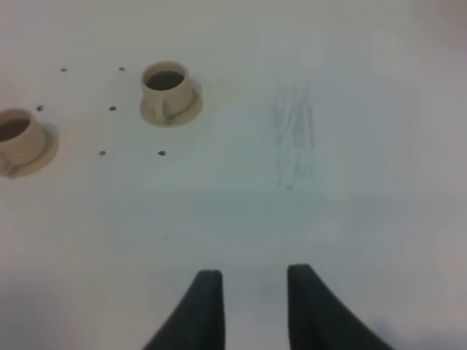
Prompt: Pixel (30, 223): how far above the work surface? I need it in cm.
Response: It's 0.0cm up.

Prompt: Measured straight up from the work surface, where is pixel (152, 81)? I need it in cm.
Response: Its height is 2.7cm.

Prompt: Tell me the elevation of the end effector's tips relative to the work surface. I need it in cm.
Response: The tips are 22.6cm up.

